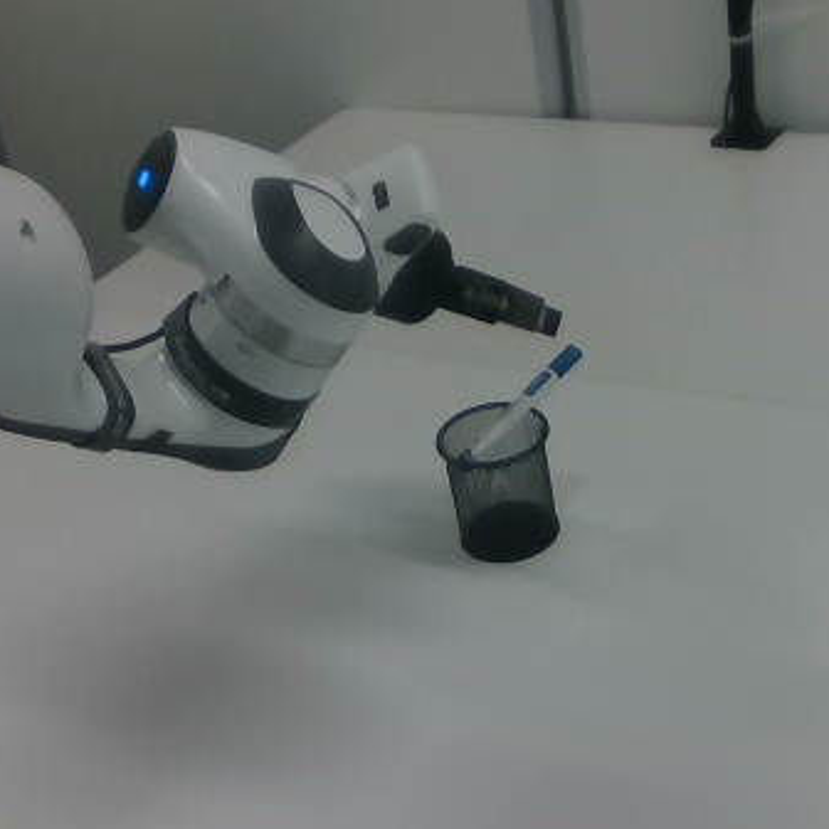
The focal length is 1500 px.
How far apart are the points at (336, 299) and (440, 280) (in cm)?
17.7
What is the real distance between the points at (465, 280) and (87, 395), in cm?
32.8
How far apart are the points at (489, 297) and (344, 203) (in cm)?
13.3
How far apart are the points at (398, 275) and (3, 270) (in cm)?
38.5
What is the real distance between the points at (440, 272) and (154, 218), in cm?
22.3
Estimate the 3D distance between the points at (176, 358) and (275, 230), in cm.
10.4
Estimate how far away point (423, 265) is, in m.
1.051
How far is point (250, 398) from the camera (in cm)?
91.8
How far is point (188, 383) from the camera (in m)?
0.918
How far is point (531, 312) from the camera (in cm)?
111.5
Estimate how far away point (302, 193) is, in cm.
92.7
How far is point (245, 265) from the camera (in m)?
0.890
